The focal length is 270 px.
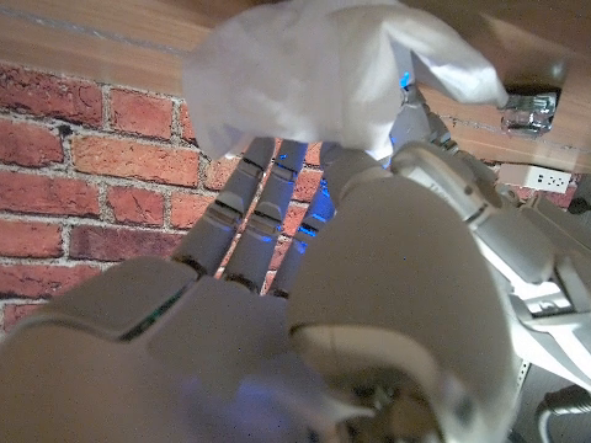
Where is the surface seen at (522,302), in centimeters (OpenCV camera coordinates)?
(7.8, 2.6, 9.0)

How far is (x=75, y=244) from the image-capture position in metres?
0.465

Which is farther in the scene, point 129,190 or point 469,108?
point 129,190

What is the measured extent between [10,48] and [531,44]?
0.448 m

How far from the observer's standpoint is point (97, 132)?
1.439 ft

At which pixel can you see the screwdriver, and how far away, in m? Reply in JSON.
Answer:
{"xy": [528, 112], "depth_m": 0.170}

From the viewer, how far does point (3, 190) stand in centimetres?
42.5

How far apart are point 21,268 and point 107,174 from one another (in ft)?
0.651

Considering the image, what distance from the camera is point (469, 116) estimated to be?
0.263 m

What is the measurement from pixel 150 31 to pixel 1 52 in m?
0.290

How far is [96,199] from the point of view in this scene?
0.458 meters

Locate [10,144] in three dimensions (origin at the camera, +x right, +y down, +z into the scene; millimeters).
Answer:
(-411, -102, 415)

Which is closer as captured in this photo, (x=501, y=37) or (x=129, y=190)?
(x=501, y=37)

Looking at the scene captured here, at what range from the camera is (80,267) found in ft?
1.556

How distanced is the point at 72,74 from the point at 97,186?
5.83 inches

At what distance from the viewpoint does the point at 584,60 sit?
12.3 centimetres

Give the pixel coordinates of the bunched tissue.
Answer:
(313, 67)

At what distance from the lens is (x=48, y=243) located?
0.456 metres
